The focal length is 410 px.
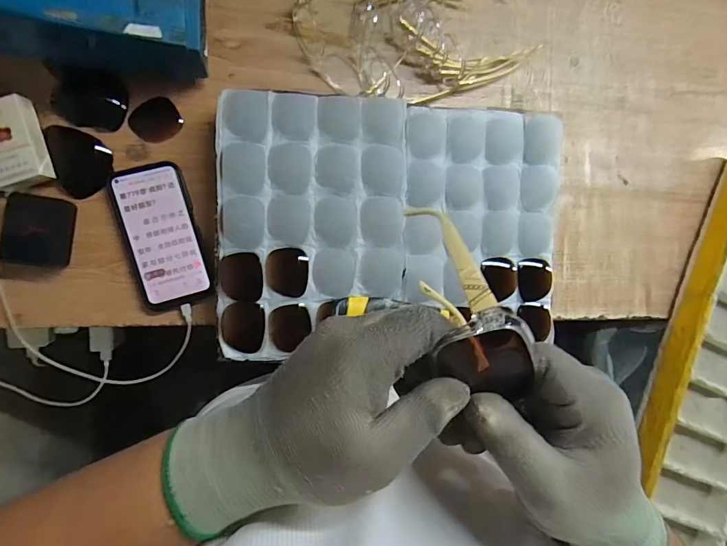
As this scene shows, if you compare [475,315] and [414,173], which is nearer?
[475,315]

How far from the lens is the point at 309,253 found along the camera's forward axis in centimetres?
46.9

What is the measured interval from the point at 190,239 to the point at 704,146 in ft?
2.55

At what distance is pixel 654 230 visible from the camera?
62.4 cm

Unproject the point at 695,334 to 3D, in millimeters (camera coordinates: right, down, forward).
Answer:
(473, 87, 575)

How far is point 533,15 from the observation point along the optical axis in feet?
1.92

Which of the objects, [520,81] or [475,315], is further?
[520,81]

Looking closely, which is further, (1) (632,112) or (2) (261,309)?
(1) (632,112)

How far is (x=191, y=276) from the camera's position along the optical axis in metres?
0.49

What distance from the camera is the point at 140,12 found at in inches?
15.53

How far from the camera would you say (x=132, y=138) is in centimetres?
48.8

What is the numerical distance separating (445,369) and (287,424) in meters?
0.09

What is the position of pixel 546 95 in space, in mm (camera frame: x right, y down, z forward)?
(266, -258, 592)

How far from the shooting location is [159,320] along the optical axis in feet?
1.63

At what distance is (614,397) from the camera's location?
0.21m

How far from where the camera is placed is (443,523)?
241 millimetres

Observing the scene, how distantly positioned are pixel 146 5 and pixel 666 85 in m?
0.71

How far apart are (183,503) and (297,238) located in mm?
312

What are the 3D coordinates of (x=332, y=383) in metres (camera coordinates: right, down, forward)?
(-0.014, 0.050, 0.185)

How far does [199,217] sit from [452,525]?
16.92 inches

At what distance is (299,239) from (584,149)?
45.6 centimetres

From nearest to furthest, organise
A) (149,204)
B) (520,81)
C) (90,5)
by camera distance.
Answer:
(90,5), (149,204), (520,81)

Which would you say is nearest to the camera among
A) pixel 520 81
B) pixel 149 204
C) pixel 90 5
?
pixel 90 5
